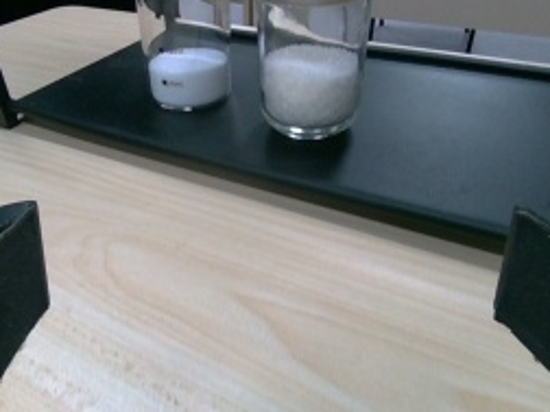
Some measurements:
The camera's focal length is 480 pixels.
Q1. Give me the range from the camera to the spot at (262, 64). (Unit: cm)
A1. Approximately 26.1 cm.

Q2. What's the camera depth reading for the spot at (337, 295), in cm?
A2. About 20.0 cm from the camera.

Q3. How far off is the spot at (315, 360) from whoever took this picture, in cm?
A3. Somewhere near 17.5 cm.

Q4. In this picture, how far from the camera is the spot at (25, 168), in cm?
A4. Depth: 26.9 cm.

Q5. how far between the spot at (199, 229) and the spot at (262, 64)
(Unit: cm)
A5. Roughly 10.0 cm.

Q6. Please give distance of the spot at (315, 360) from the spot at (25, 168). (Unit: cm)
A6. Roughly 20.4 cm in a straight line.

